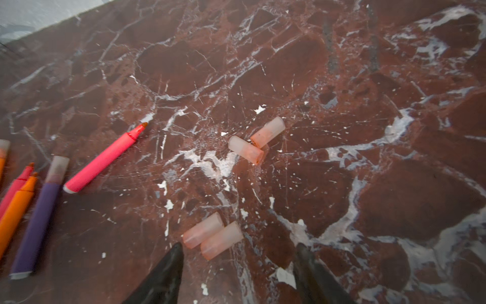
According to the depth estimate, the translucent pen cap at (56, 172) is 230 millimetres from the camera.
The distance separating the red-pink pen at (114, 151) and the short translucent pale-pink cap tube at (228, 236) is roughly 179 millimetres.
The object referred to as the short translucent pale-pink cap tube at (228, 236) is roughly 38 millimetres long.
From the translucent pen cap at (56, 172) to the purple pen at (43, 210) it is 47 millimetres.
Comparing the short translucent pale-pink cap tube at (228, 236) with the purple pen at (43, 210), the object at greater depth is the purple pen.
